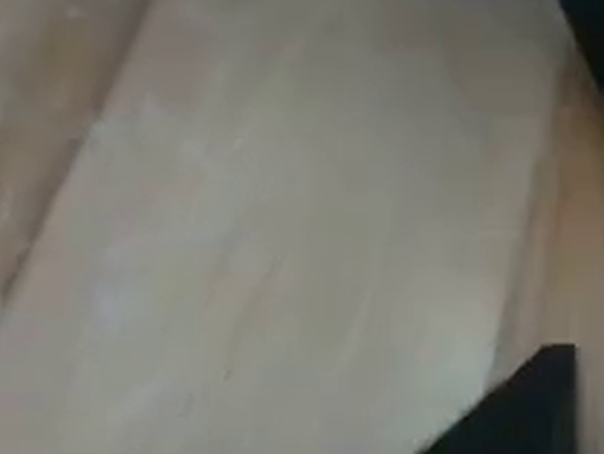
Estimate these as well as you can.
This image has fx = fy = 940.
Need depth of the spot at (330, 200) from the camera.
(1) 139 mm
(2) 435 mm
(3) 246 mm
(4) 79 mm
1
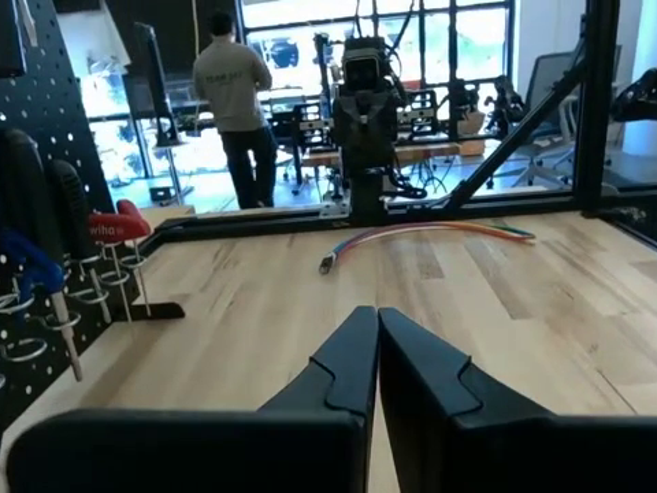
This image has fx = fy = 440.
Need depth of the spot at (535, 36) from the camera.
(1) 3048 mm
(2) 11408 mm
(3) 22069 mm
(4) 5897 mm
1
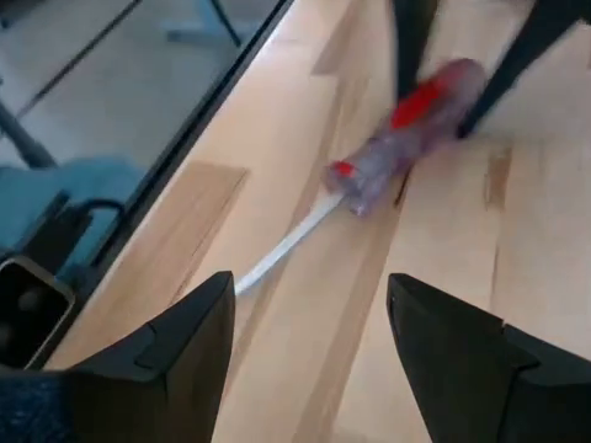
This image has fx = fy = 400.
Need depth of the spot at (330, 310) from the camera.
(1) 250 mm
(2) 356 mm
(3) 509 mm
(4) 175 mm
4
